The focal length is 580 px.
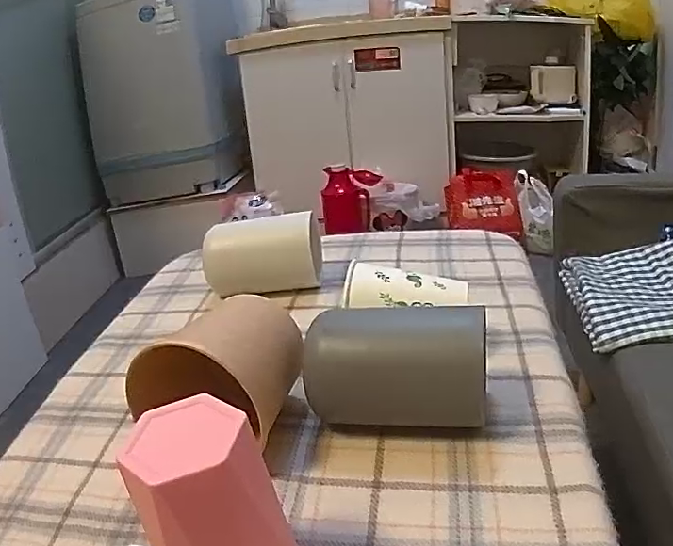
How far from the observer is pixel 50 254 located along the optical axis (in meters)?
1.767

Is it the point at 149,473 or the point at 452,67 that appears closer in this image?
the point at 149,473

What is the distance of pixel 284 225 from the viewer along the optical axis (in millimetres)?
519

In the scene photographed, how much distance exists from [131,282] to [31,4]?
3.659ft

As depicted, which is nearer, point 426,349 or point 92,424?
point 426,349

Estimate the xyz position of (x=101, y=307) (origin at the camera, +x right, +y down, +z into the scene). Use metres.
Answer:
(-0.841, 0.092, 1.958)

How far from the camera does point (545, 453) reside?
0.298m

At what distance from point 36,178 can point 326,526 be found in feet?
5.940

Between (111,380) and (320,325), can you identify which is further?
(111,380)

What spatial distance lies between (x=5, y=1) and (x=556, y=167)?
2028mm

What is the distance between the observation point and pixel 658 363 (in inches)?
27.51

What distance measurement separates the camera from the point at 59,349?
1.698 m

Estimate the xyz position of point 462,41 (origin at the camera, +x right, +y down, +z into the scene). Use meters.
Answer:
(0.430, -0.873, 2.004)

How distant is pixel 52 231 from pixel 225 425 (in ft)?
6.089

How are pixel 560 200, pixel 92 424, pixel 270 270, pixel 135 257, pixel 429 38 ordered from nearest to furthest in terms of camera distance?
1. pixel 92 424
2. pixel 270 270
3. pixel 560 200
4. pixel 429 38
5. pixel 135 257

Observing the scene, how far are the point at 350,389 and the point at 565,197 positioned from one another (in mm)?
875

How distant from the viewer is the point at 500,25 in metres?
1.958

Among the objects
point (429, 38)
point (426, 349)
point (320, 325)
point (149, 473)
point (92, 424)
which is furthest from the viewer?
point (429, 38)

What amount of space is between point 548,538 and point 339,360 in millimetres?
147

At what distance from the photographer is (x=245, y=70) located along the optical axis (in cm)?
194.1

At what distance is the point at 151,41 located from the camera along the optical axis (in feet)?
5.974

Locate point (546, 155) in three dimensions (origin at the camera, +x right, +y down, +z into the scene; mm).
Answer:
(773, -468, 2081)

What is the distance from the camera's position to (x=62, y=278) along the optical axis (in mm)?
1821
